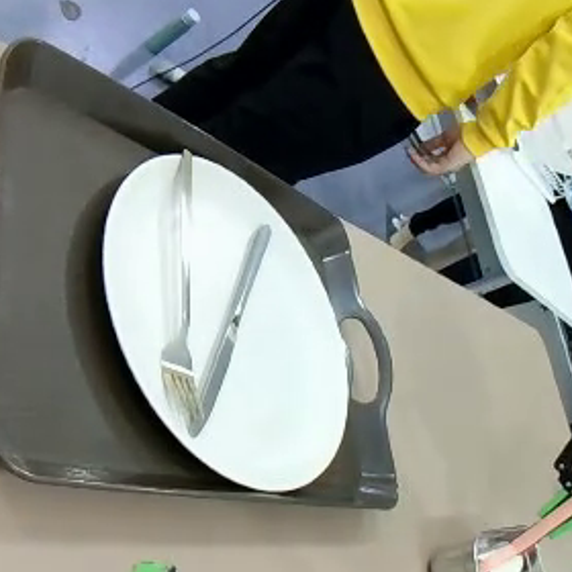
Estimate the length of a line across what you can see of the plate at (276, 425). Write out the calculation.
Physical size ≈ 25.0 cm
Opposite edges: (145, 164), (305, 484)
Apparent size = √((305 - 145)² + (484 - 164)²) = 358 px
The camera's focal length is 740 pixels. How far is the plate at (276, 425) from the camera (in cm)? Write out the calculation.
Distance from the camera = focal length × physical size / apparent size = 740 × 25.0 / 358 = 51.7 cm
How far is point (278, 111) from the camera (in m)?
1.132
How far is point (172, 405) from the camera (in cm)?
44.5
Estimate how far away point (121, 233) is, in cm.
44.4
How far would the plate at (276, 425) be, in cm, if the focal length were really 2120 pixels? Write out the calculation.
Distance from the camera = focal length × physical size / apparent size = 2120 × 25.0 / 358 = 148.0 cm
